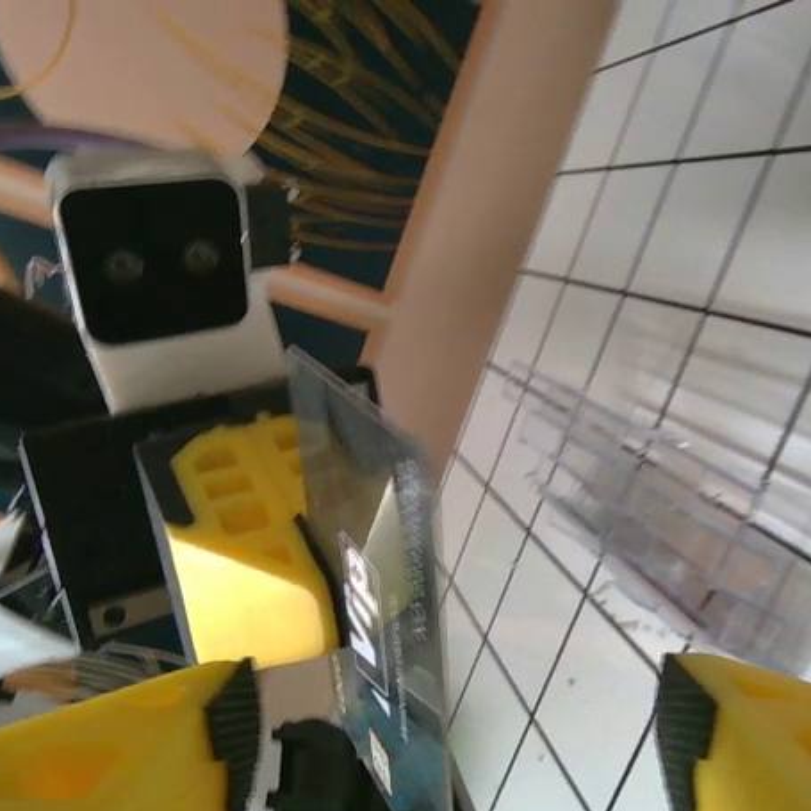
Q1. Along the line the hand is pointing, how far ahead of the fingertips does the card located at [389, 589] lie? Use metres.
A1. Looks like 0.017 metres.

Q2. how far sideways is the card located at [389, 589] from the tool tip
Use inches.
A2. Best guess: 0.4 inches left.

